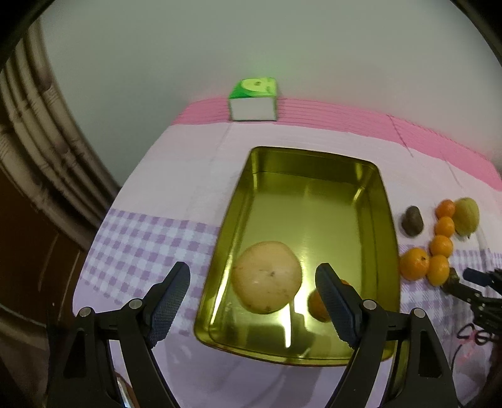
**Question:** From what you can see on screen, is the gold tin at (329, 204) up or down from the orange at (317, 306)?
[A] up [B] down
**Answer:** [A]

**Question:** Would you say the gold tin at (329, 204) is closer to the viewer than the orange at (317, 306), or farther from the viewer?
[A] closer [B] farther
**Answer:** [B]

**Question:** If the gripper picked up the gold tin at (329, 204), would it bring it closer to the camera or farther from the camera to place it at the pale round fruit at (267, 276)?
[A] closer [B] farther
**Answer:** [A]

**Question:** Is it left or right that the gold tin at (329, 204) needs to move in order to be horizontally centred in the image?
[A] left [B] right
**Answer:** [A]

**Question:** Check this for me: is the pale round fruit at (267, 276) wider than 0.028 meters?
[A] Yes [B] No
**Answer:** [A]

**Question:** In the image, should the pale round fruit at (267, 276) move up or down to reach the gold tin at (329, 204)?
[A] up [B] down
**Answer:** [A]

